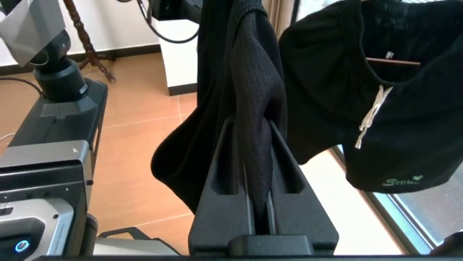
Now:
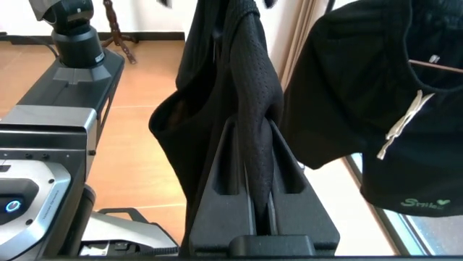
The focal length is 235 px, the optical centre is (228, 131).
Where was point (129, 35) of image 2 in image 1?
[104, 53]
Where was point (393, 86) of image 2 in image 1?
[358, 84]
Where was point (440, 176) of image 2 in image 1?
[411, 156]
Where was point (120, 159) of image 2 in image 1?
[113, 179]
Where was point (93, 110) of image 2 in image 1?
[85, 142]
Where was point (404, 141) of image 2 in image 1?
[375, 130]
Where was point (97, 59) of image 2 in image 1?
[81, 91]
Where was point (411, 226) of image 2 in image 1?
[399, 203]
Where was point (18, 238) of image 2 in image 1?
out of view
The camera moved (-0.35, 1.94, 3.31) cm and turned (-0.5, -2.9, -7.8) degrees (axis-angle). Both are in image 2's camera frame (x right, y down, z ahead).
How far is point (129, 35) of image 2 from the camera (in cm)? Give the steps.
Match in image 1: (104, 53)
Lens distortion: small
Corrected for the turn = (104, 53) rotated by (0.5, 2.9, 7.8) degrees = (130, 38)
Shift in y = 38 - 35 = 3 px, too small to triangulate
Depth ≈ 231.6 cm
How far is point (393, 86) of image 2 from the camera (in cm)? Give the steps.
Match in image 1: (358, 84)
Lens distortion: small
Corrected for the turn = (358, 84) rotated by (0.5, 2.9, 7.8) degrees = (380, 100)
Shift in y = 100 - 86 = 14 px
Pixels from centre = 100 - 131 = -31 px
Depth = (focal length * move down - pixels from centre * move ahead) / shift = (235 * 1.94 - (-31) * 3.31) / 14 = (455.9 - (-102.61)) / 14 = 558.51 / 14 = 39.9 cm
